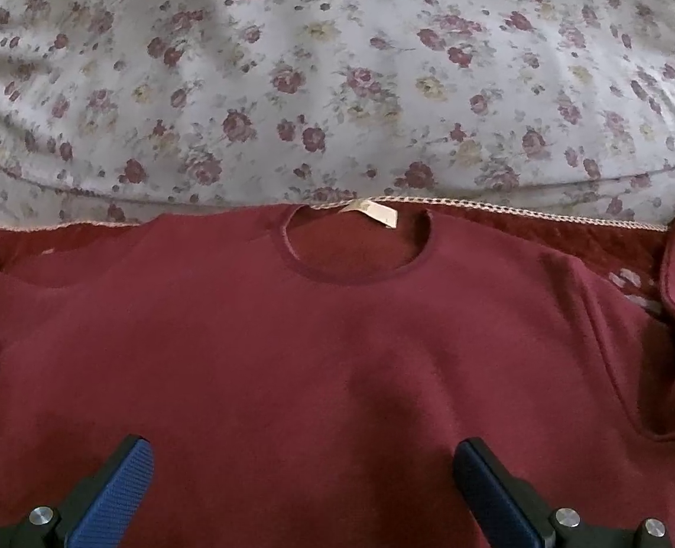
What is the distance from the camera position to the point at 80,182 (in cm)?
30.6

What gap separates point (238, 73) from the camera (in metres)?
0.279

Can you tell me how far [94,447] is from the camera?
11.6cm

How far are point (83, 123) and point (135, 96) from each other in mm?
69

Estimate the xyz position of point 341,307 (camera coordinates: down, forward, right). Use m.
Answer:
(0.018, 0.188, 0.002)

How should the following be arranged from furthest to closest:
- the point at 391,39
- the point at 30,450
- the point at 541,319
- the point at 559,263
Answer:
1. the point at 391,39
2. the point at 559,263
3. the point at 541,319
4. the point at 30,450

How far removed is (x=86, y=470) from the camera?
0.107 meters

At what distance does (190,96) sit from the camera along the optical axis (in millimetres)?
283

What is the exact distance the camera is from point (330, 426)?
13.1cm

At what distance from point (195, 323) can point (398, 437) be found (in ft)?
0.375

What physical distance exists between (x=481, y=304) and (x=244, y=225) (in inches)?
7.02

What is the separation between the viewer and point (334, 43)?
0.273 metres

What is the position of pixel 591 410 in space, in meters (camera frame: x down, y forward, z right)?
(0.057, 0.131, 0.121)

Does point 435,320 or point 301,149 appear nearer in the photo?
point 435,320

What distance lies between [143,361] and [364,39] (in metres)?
0.302

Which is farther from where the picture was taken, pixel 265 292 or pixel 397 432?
pixel 265 292

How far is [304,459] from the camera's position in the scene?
11.9 cm
